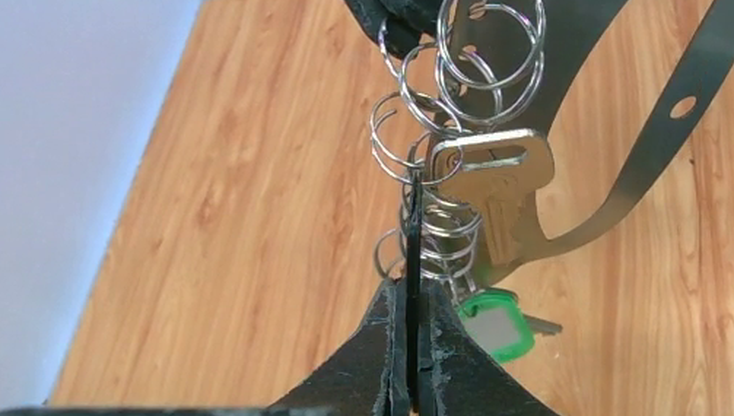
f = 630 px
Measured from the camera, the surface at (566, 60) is 15 centimetres away.
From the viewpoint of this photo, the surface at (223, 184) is 70 centimetres away.
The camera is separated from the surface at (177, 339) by 62 centimetres.
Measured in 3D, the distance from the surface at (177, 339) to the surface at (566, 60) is 55 centimetres.
